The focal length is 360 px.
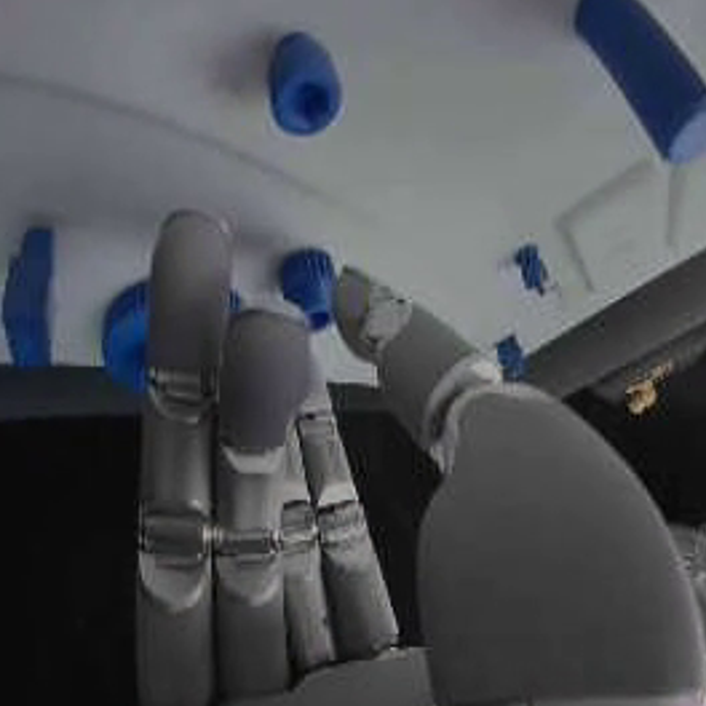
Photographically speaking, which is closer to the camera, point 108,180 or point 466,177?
point 108,180

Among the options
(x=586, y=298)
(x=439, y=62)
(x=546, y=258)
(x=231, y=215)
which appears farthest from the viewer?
(x=586, y=298)

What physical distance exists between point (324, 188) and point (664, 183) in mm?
171

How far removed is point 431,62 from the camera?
83 mm

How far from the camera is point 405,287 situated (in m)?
0.176

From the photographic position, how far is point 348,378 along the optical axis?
0.247 metres

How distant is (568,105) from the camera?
0.098 meters

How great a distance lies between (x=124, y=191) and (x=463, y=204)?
115mm

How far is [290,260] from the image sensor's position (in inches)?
5.39

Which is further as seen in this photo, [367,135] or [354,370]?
[354,370]

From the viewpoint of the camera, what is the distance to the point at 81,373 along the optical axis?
15.5cm

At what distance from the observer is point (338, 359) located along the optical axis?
0.716 feet

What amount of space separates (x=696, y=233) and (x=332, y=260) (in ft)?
0.841

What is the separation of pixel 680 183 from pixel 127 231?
0.803ft

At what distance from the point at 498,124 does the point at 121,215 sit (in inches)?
4.54

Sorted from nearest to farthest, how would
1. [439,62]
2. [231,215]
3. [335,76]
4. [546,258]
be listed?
[335,76]
[439,62]
[231,215]
[546,258]

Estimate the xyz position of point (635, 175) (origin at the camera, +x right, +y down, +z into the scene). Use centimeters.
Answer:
(12.5, -7.3, 13.1)

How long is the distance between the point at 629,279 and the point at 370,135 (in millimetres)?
241

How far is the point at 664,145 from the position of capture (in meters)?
0.055

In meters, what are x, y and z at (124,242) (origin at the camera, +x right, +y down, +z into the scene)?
(-0.072, -0.031, 0.104)

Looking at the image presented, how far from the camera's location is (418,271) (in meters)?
0.168

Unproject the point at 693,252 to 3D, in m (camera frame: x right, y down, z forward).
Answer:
(0.269, -0.082, 0.210)

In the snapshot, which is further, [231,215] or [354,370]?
[354,370]
